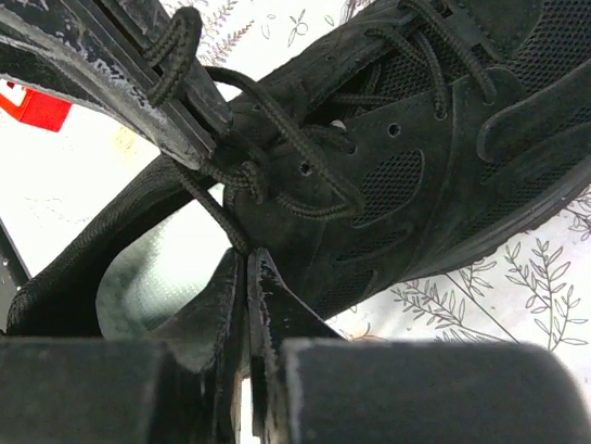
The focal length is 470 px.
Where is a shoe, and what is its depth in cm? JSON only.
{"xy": [428, 134], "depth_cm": 14.5}
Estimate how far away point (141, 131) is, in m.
0.118
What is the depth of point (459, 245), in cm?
17.1
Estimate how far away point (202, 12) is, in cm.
27.6
